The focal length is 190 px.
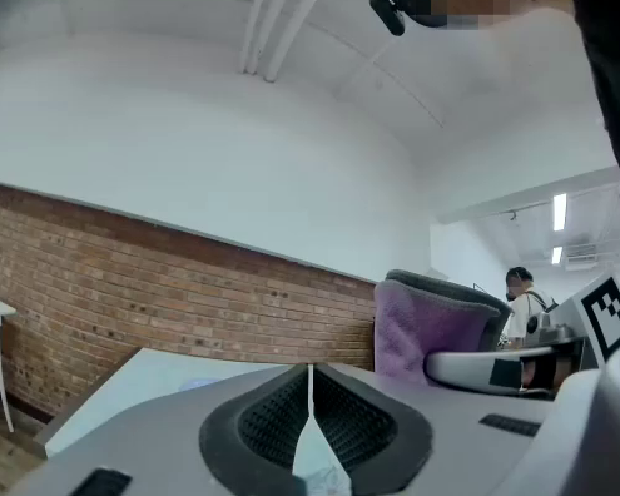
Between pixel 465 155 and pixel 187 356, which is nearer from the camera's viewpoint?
pixel 187 356

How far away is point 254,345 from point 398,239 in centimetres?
139.3

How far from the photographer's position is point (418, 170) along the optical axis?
189.1cm

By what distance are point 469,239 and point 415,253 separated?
3.912 ft

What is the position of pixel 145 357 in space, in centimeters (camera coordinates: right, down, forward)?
(-77.7, 49.3, 62.5)

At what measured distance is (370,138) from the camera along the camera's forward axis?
5.528 ft

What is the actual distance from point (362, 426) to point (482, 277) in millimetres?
3224

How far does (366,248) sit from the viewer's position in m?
1.361

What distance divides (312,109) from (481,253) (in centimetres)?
290.0

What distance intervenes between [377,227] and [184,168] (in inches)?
53.51

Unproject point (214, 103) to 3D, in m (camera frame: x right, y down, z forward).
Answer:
(-0.616, -0.972, 1.026)

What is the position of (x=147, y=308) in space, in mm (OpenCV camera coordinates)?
(-858, 298, 773)

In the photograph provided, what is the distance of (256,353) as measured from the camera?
3.237ft

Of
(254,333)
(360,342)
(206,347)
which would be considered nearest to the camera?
(206,347)

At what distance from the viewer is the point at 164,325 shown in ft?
2.616

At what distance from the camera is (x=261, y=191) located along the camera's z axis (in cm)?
106.6

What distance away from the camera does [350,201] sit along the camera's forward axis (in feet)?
4.492

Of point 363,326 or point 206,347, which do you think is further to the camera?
point 363,326

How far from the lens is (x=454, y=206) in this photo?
1432 millimetres

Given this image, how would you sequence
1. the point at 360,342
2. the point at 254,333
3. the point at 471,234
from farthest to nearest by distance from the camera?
1. the point at 471,234
2. the point at 360,342
3. the point at 254,333

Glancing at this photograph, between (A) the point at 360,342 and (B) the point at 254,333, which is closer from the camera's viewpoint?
(B) the point at 254,333

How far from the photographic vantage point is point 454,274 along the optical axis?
1602 mm

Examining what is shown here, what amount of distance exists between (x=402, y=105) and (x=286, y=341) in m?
2.350
